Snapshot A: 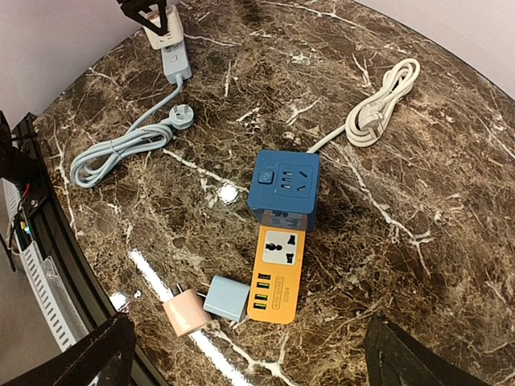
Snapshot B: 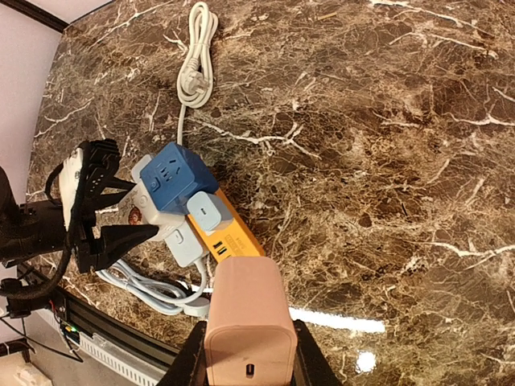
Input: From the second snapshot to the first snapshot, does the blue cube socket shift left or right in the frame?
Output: right
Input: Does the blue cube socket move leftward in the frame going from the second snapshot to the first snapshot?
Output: no
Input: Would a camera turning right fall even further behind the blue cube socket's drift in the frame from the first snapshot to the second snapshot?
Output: yes
